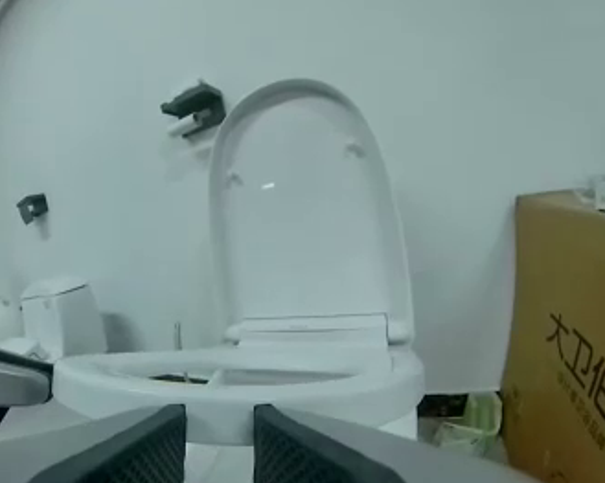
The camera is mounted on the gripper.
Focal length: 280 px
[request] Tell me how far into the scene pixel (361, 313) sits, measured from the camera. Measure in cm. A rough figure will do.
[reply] 54 cm
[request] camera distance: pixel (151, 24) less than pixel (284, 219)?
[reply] no
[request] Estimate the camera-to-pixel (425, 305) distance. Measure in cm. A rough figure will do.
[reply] 78 cm
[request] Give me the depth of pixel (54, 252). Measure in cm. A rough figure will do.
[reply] 110 cm
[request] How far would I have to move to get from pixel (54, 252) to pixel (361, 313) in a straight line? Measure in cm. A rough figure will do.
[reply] 153 cm
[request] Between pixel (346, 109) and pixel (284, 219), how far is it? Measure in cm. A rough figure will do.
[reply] 25 cm
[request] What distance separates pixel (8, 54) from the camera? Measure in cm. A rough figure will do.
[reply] 93 cm
